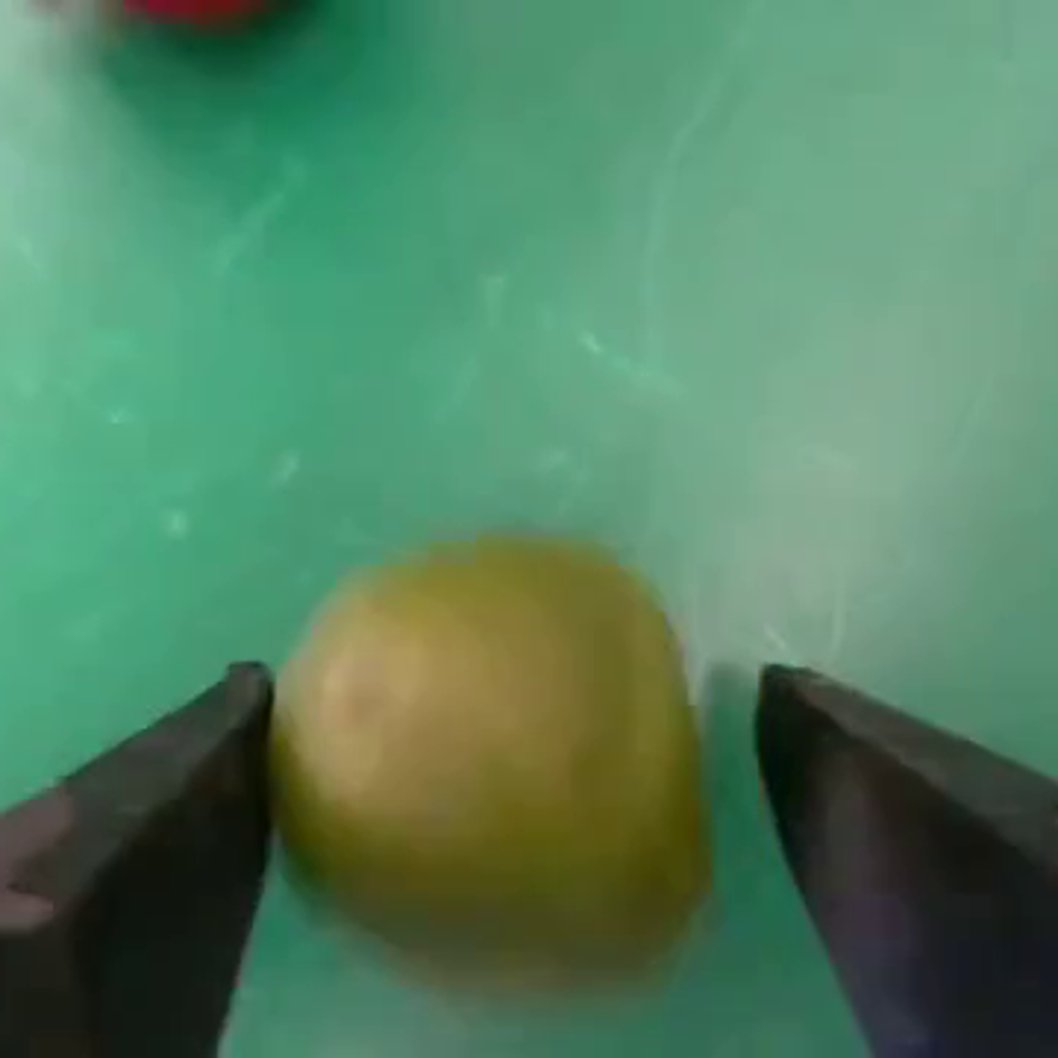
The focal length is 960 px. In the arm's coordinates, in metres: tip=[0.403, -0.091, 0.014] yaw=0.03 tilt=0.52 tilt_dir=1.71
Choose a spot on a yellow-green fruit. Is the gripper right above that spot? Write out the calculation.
Yellow-green fruit: pixel (483, 724)
Spot straight below the gripper: (525, 704)
Offset right in the image ~ -0.005 m
Offset up in the image ~ -0.002 m
Image right, in the arm's axes = (cos(yaw), sin(yaw)) = (cos(0.03), sin(0.03)) = (1.000, 0.030)
Image up, in the arm's axes = (-sin(yaw), cos(yaw)) = (-0.030, 1.000)
Move = offset right * image right + offset up * image up = -0.005 * (1.000, 0.030) + (-0.002) * (-0.030, 1.000) = (-0.005, -0.002) m
Target = tip + move = (0.403, -0.091) + (-0.005, -0.002) = (0.398, -0.093) m
Length of the move = sqrt((-0.005)**2 + (-0.002)**2) = 0.005 m
Lined up (within 0.02 m)? 0.005 < 0.02, so yes
